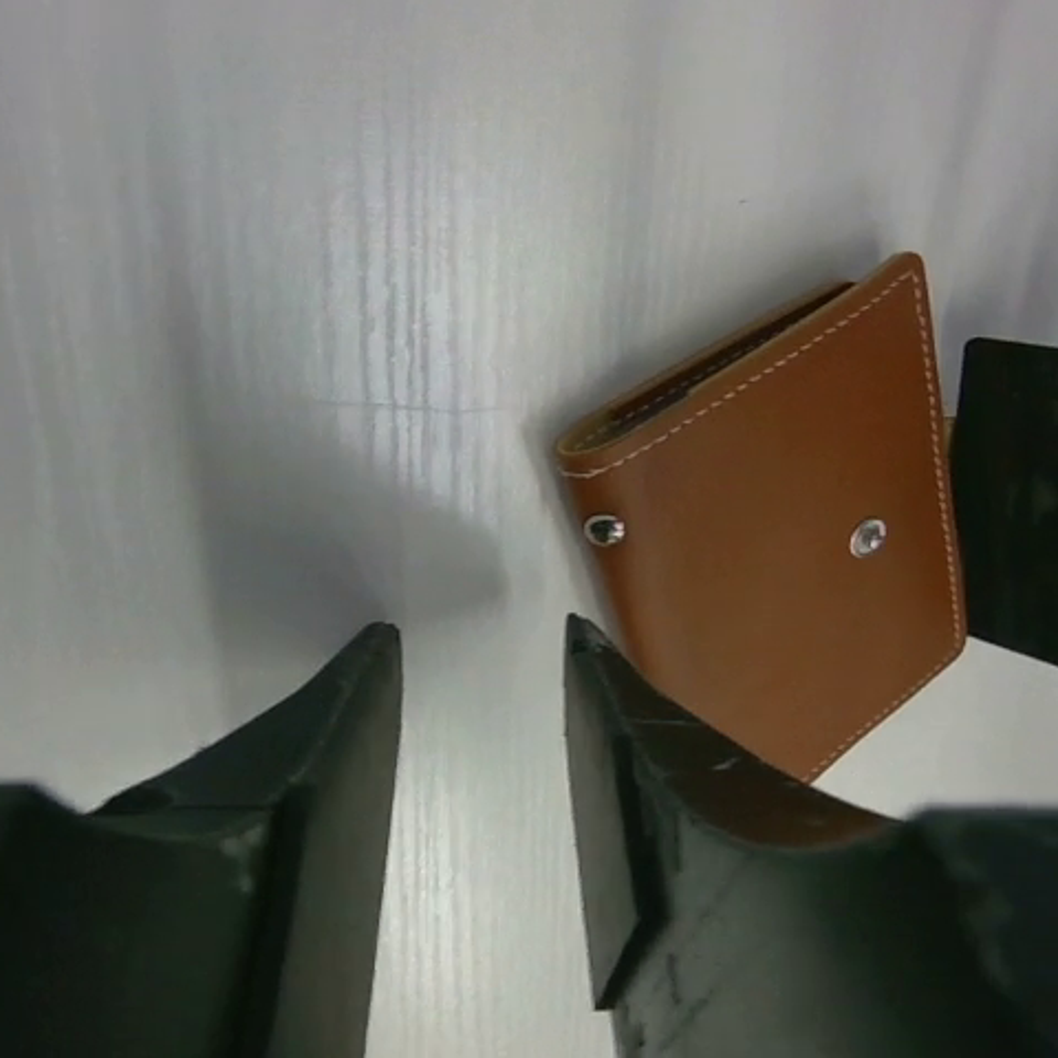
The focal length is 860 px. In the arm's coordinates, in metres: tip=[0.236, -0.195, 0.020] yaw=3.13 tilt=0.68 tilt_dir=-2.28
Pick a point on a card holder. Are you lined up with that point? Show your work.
Card holder: pixel (763, 501)
Where the gripper would land if it went straight down: (459, 622)
Error right in the picture ≈ 0.056 m
Error up in the picture ≈ 0.019 m
Picture right, in the arm's axes = (cos(yaw), sin(yaw)) = (cos(3.13), sin(3.13)) = (-1.000, 0.012)
Picture up, in the arm's axes = (-sin(yaw), cos(yaw)) = (-0.012, -1.000)
Move = error right × picture right + error up × picture up = 0.056 × (-1.000, 0.012) + 0.019 × (-0.012, -1.000) = (-0.056, -0.018) m
New position = tip + move = (0.236, -0.195) + (-0.056, -0.018) = (0.180, -0.213) m
Length of the move = √((-0.056)² + (-0.018)²) = 0.059 m
Lined up (within 0.02 m)? 0.059 ≥ 0.02, so no
